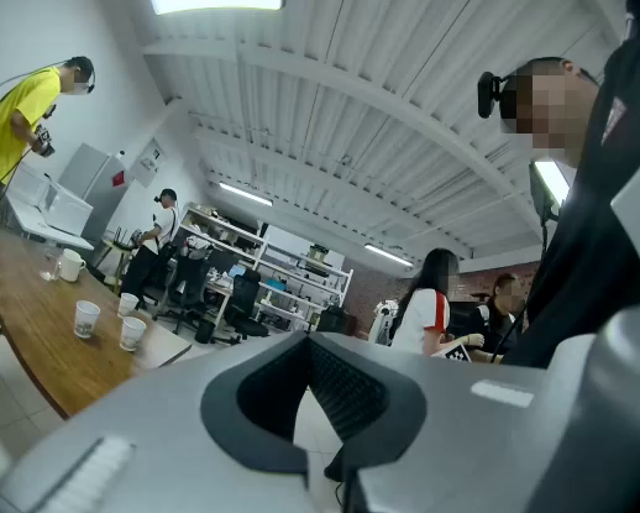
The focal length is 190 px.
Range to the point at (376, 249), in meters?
3.702 m

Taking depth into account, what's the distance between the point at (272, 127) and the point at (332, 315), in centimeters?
341.6 cm

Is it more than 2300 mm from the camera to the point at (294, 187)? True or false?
true

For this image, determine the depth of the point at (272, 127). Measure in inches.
80.5 in

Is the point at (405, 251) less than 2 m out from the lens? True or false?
false

